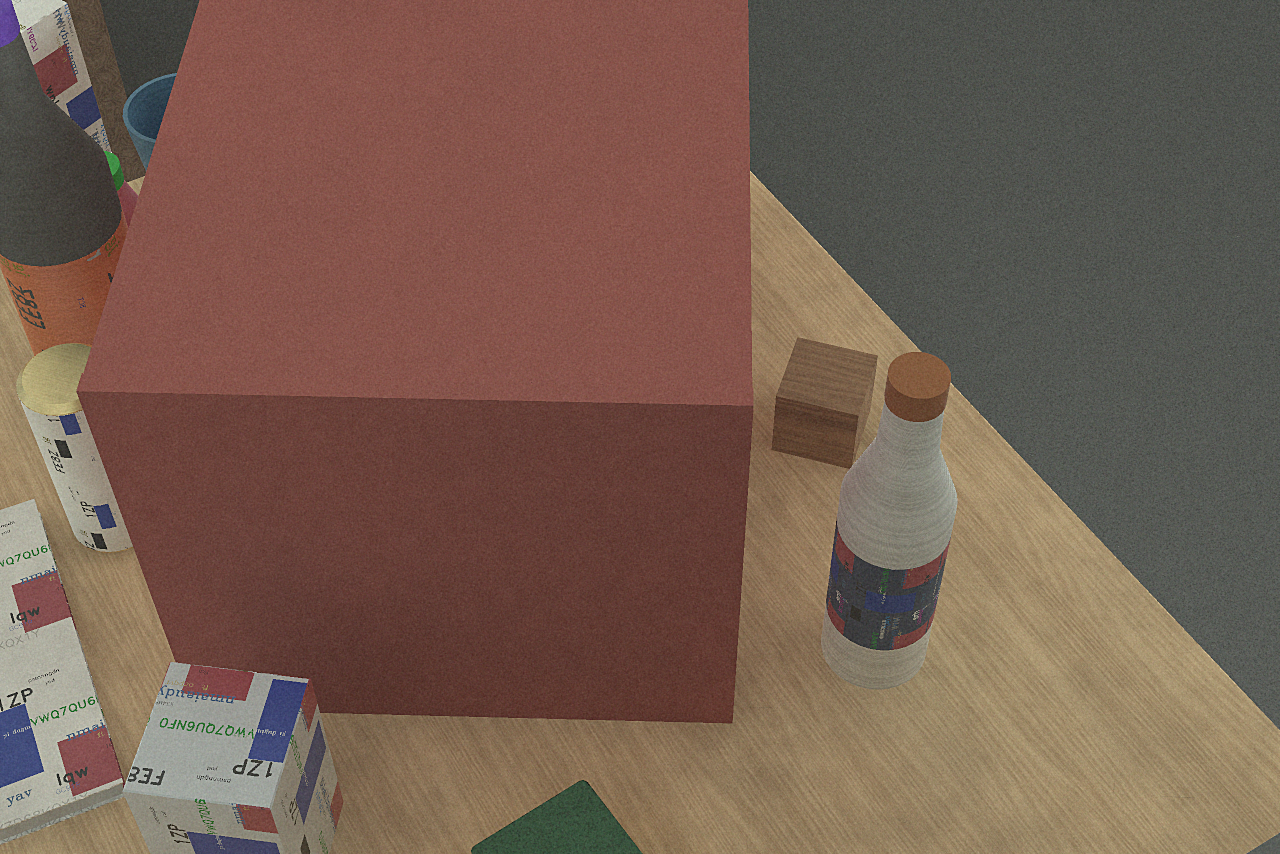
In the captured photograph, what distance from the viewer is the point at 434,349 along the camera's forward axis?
81.8 centimetres

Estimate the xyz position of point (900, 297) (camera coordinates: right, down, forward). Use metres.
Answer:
(0.342, -0.170, 2.368)

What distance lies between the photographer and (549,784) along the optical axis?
97.6cm

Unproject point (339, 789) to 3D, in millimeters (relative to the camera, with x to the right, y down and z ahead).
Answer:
(-159, 192, 956)

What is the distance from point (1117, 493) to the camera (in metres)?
2.155

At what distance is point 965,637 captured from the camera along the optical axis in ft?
3.398

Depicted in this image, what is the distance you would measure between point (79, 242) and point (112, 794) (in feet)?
1.009

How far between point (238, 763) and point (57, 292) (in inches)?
13.32

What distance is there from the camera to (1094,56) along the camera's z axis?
8.827 ft

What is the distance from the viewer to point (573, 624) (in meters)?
0.930

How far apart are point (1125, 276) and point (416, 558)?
170.0 cm

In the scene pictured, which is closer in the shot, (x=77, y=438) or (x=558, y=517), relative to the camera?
(x=558, y=517)

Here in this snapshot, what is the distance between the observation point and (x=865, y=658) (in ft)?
3.254

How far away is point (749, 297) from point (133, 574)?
1.456 feet

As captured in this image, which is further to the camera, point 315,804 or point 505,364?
point 315,804

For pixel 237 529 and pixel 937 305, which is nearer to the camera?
pixel 237 529

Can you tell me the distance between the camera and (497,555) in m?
0.886
